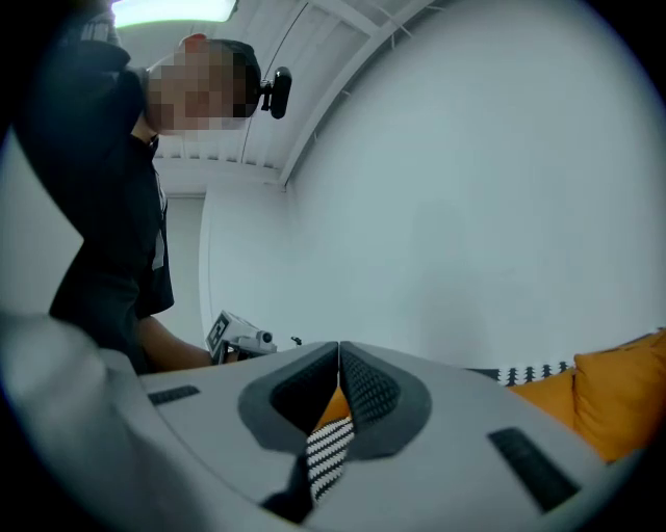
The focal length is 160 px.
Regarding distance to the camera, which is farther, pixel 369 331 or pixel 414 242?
pixel 369 331

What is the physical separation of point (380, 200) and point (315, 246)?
2.419 ft

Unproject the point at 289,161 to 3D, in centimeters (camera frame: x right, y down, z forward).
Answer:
(-55.0, -120.6, 159.1)

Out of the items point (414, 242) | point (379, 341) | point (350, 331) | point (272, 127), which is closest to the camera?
point (414, 242)

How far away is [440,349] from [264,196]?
2.207m

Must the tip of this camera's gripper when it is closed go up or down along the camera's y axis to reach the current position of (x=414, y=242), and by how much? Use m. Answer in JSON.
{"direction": "up", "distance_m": 0.161}

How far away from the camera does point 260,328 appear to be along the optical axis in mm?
1364

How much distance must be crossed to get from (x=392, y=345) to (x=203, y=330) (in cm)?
150.9

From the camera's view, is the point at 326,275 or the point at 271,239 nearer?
the point at 326,275

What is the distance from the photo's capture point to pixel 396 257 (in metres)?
0.781

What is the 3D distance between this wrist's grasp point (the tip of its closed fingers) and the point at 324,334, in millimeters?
1329

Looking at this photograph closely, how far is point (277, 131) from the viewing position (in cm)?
132.9

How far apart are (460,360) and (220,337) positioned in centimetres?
82.1

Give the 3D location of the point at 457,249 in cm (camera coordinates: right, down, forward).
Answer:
(48.6, -6.2, 54.4)

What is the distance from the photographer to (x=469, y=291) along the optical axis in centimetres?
50.2

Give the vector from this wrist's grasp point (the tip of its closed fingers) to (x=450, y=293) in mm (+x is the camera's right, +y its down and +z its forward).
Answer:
(478, 66, 462)

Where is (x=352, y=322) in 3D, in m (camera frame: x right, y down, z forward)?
(0.104, 0.398, 1.045)

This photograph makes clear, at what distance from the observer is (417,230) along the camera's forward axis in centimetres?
68.5

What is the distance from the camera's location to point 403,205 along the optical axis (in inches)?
29.07

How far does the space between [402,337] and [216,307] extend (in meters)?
1.498

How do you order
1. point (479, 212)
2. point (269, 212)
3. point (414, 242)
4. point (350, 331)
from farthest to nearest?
point (269, 212) → point (350, 331) → point (414, 242) → point (479, 212)

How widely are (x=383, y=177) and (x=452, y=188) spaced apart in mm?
406

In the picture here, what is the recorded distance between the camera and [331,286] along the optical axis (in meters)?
1.221

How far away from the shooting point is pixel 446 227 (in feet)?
1.880

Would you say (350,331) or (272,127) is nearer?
(350,331)

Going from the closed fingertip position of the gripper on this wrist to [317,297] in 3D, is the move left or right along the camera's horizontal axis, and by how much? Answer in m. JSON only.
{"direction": "left", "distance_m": 0.165}

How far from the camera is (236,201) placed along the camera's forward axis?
1.559 m
